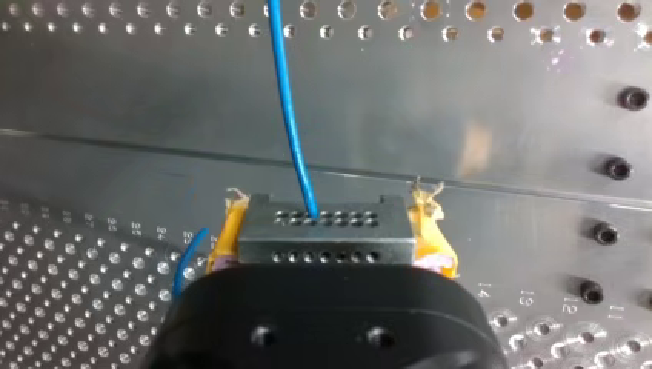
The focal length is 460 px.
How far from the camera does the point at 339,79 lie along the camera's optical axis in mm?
239

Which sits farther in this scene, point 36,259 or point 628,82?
point 36,259

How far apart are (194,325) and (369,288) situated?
0.03m

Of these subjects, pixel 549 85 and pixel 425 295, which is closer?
pixel 425 295

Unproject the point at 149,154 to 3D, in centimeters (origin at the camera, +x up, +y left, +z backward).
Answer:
(2.7, 11.1, -29.0)

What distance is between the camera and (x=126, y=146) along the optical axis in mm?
295

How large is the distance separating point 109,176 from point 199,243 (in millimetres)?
77

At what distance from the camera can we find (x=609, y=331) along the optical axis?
223 mm

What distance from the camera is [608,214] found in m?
0.21

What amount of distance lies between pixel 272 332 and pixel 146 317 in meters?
0.28

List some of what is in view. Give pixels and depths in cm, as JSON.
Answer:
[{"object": "grey connector", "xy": [326, 222], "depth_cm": 11.3}]

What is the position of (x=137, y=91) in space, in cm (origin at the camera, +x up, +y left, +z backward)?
(6.4, 11.6, -28.2)

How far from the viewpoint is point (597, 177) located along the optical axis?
0.684 feet

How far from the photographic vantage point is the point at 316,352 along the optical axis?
70 millimetres

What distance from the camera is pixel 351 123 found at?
24.2cm

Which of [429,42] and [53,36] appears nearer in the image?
[429,42]

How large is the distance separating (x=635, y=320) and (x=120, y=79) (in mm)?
308

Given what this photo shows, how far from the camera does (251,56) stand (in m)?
0.25
